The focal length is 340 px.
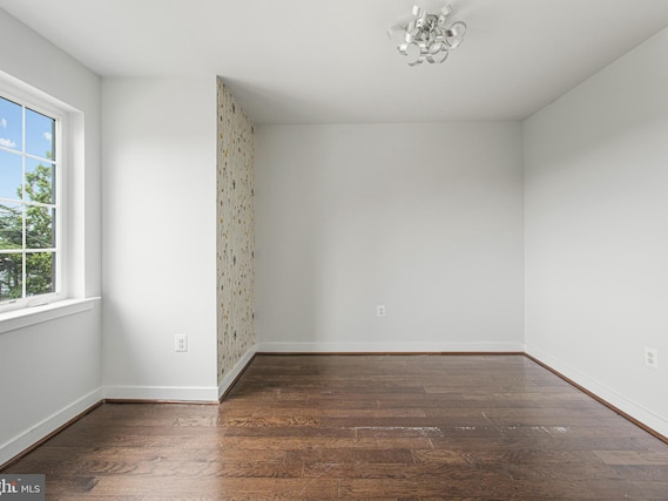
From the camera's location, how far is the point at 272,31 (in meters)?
1.99

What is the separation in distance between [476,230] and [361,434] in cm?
241

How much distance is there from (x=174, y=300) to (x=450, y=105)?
113 inches

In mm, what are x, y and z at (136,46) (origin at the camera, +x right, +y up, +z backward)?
(-1234, 1279, -2152)

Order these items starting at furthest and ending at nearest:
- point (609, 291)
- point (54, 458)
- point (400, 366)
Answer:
point (400, 366), point (609, 291), point (54, 458)

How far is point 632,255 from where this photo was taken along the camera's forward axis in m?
2.23

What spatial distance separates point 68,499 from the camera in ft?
5.11

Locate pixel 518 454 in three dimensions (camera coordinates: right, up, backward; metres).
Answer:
(1.01, -1.12, -1.84)

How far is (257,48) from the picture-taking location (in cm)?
217

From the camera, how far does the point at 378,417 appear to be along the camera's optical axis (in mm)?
2261

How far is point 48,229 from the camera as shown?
2273 millimetres

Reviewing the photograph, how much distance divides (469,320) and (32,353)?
3.53 meters

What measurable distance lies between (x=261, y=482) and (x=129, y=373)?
149 centimetres

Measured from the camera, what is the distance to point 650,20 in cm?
189

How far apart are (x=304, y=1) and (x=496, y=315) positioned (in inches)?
128

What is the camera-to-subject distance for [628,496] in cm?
154

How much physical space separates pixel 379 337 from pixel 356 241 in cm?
105

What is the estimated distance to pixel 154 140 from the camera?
2522mm

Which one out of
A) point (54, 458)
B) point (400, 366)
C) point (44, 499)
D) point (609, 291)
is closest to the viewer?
point (44, 499)

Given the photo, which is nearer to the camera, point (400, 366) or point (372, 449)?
point (372, 449)

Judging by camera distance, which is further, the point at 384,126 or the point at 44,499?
the point at 384,126

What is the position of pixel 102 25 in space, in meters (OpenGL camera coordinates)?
(-1.31, 1.28, -1.95)
